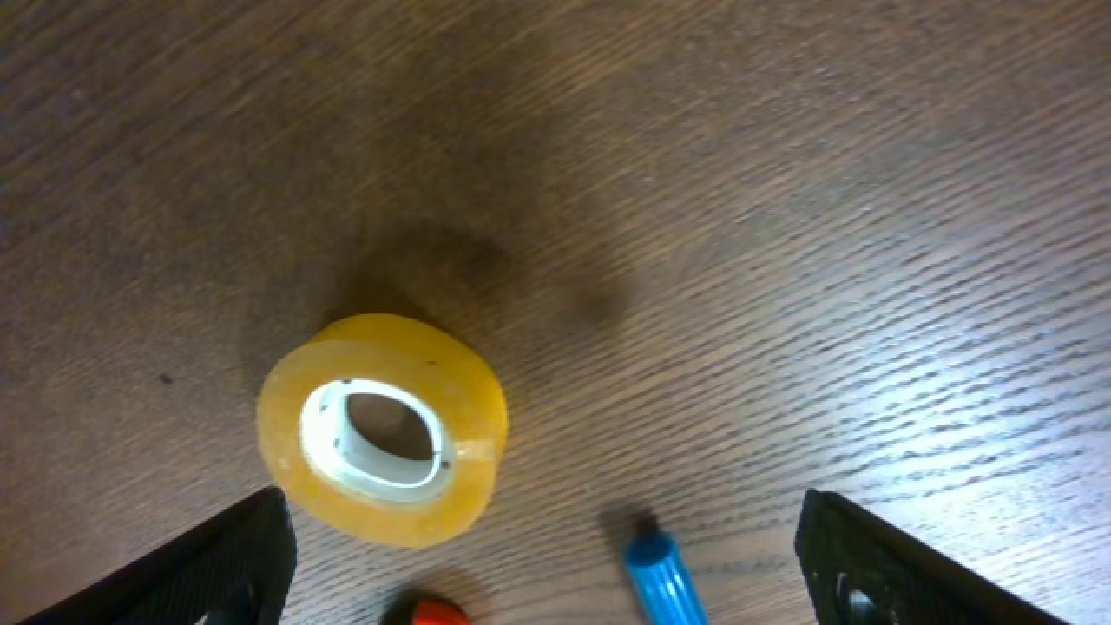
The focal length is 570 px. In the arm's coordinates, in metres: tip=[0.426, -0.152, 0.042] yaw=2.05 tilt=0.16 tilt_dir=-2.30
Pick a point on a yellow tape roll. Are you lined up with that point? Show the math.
Yellow tape roll: pixel (403, 502)
Going straight down, the gripper lands at: (562, 395)
Gap right in the picture ~ -0.037 m
Gap up in the picture ~ -0.021 m
Picture right, in the arm's axes = (cos(yaw), sin(yaw)) = (cos(2.05), sin(2.05)) = (-0.461, 0.887)
Picture up, in the arm's axes = (-sin(yaw), cos(yaw)) = (-0.887, -0.461)
Move = gap right * picture right + gap up * picture up = -0.037 * (-0.461, 0.887) + (-0.021) * (-0.887, -0.461) = (0.036, -0.023) m
Goal = tip + move = (0.426, -0.152) + (0.036, -0.023) = (0.462, -0.175) m
Length of the move = sqrt(0.036**2 + (-0.023)**2) = 0.043 m
Lined up (within 0.02 m)? 0.043 >= 0.02, so no
